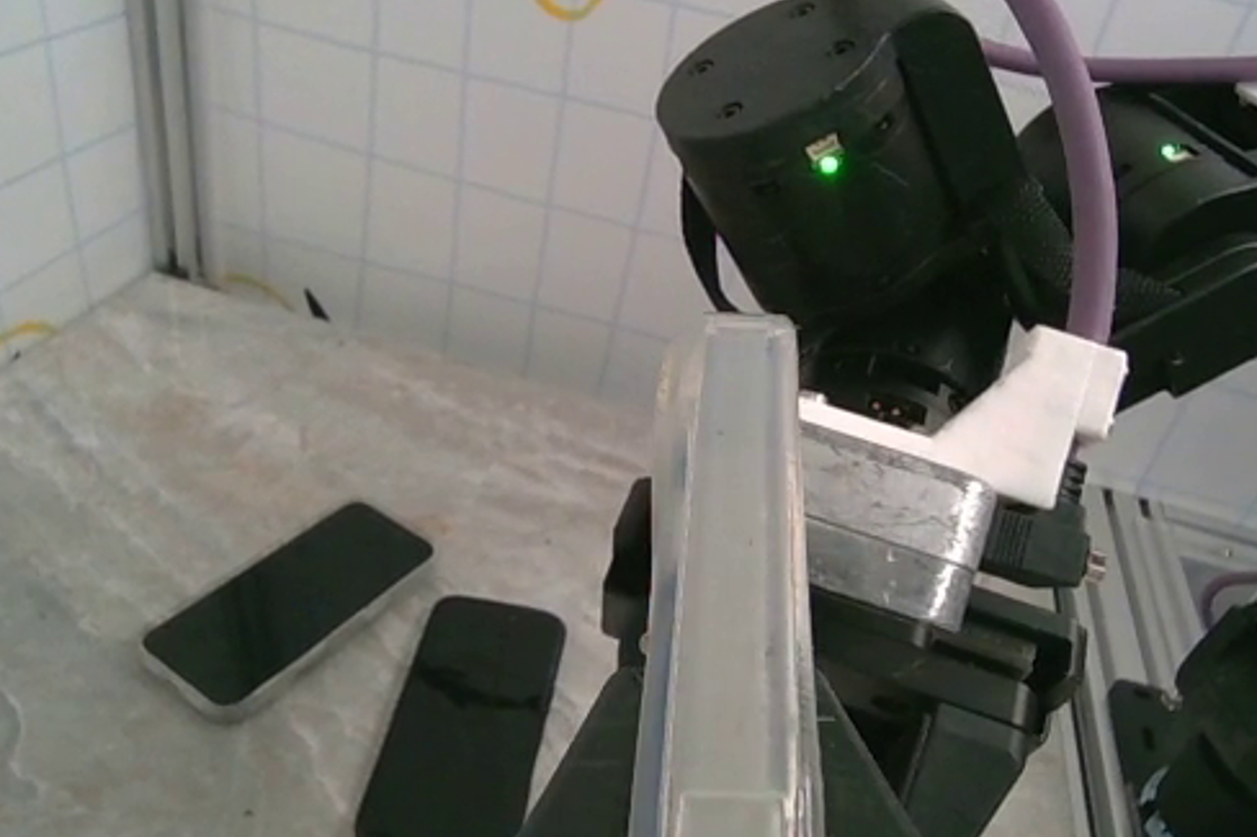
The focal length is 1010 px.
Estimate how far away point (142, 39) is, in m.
0.724
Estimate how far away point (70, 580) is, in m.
0.529
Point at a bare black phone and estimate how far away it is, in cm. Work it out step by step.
Pixel: (449, 789)
Opposite edges: (392, 717), (538, 750)
Size in the image = √((538 − 392)² + (750 − 717)²) = 150 px
Physical size ≈ 7.4 cm
Distance = focal length × physical size / size in the image = 1010 × 7.4 / 150 = 49.8 cm
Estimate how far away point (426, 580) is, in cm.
58.1
